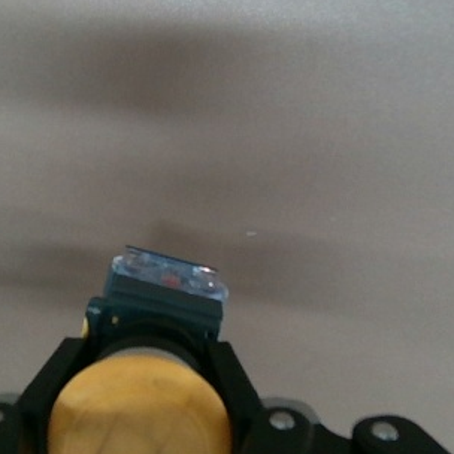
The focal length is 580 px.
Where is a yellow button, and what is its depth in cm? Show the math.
Pixel: (141, 433)
Edges: (48, 436), (229, 436)
Size in the image = 229 - 48 = 181 px
Actual size ≈ 3.8 cm
Distance from the camera = focal length · actual size / size in the image = 580 · 3.8 / 181 = 12.2 cm
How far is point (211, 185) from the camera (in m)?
0.230
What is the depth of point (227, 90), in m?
0.221
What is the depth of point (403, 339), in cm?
24.6
